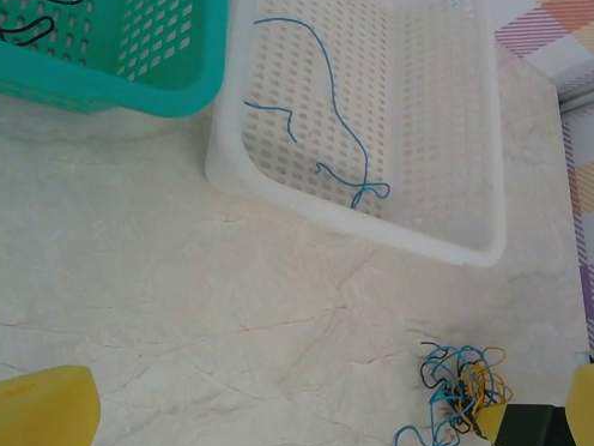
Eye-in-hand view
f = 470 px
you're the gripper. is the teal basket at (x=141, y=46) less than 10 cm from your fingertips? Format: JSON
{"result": false}

